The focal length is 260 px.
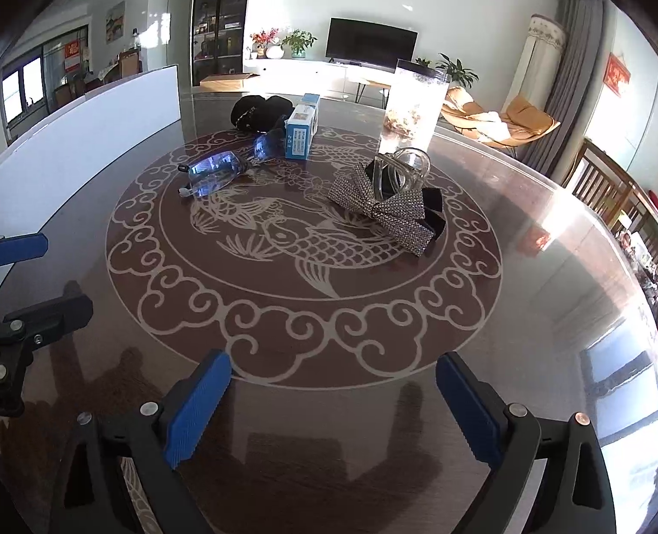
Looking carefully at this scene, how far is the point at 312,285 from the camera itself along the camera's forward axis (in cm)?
15.3

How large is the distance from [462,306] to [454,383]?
3.04 inches

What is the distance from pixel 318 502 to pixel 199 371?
2.92 inches

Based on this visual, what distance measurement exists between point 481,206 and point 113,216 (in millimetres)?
366

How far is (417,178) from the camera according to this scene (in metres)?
0.166

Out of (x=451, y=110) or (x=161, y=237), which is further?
(x=451, y=110)

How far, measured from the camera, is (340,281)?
0.515 feet

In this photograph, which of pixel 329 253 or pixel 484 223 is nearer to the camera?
pixel 329 253

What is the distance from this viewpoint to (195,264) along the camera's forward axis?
15.2cm

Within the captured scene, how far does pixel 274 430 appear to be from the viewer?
0.322 feet

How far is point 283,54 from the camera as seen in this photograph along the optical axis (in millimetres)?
2190

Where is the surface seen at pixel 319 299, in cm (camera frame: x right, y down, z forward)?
(-0.5, 1.8, 14.7)

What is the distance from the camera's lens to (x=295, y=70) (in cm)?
219.9

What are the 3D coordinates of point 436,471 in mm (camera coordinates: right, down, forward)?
(50, 95, 89)

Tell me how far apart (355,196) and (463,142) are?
360 millimetres

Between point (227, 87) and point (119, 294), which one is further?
point (227, 87)

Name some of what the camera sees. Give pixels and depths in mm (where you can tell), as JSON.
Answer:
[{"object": "glossy table", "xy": [541, 285], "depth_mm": 181}, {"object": "glasses", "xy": [233, 165]}, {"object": "rhinestone bow clip", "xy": [383, 204], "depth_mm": 176}, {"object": "cardboard box", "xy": [302, 129], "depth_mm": 227}, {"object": "clear jar", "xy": [415, 105]}]

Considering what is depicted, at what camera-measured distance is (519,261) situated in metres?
0.197
